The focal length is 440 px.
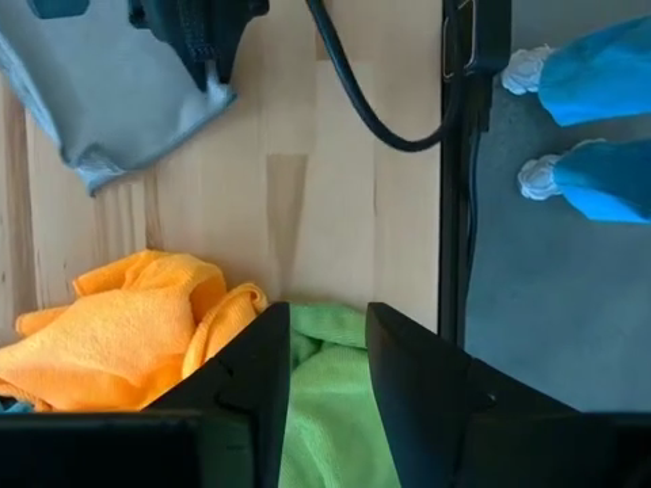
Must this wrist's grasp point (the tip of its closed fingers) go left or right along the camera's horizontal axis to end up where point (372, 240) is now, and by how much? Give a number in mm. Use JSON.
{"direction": "right", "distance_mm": 33}

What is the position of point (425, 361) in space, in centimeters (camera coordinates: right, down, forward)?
(1.7, 2.0, 7.5)

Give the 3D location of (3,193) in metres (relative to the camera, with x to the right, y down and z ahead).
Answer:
(-0.245, -0.039, 0.315)

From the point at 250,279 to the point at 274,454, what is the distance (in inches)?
10.38

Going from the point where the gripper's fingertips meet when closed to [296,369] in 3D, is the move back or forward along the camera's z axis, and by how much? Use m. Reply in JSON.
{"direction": "forward", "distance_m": 0.210}

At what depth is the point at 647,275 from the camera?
1225 millimetres

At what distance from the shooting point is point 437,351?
7.9cm

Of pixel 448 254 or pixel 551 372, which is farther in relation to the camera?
pixel 551 372

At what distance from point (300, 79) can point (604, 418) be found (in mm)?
322

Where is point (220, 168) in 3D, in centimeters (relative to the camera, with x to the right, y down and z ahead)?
(-8.0, -5.7, 32.7)

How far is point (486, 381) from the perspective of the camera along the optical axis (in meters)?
0.07

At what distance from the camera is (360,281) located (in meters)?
0.34

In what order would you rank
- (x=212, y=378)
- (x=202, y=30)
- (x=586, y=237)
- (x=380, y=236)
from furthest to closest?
(x=586, y=237)
(x=380, y=236)
(x=202, y=30)
(x=212, y=378)

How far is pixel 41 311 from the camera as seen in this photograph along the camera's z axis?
315 millimetres

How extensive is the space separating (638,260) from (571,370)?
34.0 cm

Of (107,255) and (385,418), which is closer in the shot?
(385,418)

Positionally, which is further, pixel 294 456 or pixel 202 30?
pixel 294 456

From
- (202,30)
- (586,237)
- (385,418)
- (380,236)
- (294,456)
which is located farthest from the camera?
(586,237)

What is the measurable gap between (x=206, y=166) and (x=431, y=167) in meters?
0.17

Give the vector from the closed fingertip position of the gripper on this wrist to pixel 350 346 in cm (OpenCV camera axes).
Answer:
(1.5, 5.5, 21.3)

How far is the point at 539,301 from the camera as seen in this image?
1.21 meters

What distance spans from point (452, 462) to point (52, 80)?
1.198 ft

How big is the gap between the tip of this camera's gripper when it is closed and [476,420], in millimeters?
55

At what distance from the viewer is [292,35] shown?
1.061 feet

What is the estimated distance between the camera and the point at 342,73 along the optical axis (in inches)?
12.78

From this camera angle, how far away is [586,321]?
122.1 centimetres

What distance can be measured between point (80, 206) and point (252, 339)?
0.30 metres
